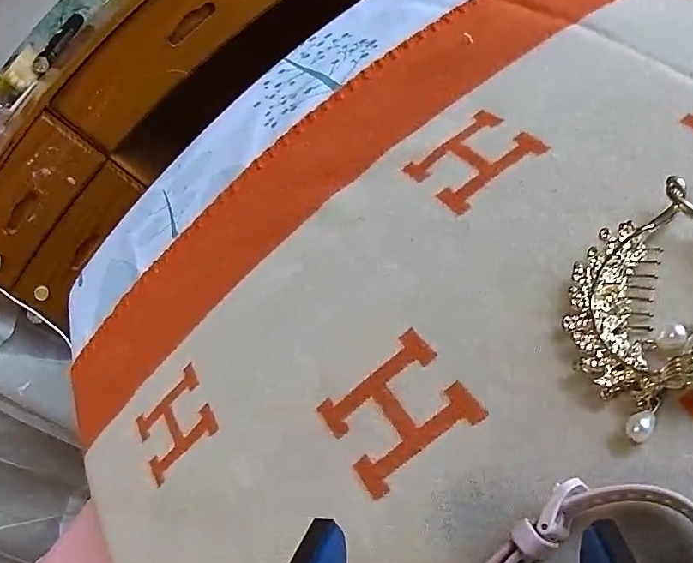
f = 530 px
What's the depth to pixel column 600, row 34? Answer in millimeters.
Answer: Maybe 211 millimeters.
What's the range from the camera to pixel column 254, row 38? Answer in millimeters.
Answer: Depth: 834 millimeters.
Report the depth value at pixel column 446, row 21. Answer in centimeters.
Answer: Looks like 27.7 centimeters.
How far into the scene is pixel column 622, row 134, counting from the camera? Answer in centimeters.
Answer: It's 17.5 centimeters away.
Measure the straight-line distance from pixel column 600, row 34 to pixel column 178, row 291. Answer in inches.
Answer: Around 9.7 inches.
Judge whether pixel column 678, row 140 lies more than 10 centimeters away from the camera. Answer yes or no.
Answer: Yes.
